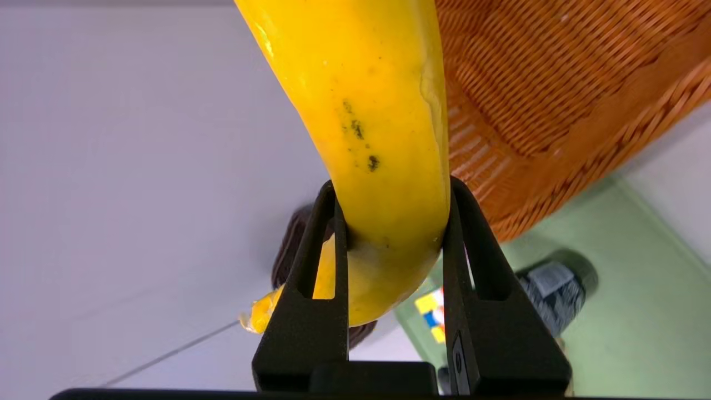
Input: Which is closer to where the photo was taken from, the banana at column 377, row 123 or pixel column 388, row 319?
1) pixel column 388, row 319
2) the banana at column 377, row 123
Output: 2) the banana at column 377, row 123
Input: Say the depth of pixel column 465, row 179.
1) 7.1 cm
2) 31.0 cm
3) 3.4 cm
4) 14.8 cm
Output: 2) 31.0 cm
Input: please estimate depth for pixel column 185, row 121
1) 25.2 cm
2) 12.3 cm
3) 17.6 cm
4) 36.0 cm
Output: 4) 36.0 cm
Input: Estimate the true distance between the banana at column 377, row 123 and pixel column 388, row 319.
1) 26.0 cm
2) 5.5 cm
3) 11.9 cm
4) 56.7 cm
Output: 4) 56.7 cm
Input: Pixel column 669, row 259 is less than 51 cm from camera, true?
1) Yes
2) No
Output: 1) Yes
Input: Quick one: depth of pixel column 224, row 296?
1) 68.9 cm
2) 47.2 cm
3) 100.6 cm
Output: 1) 68.9 cm
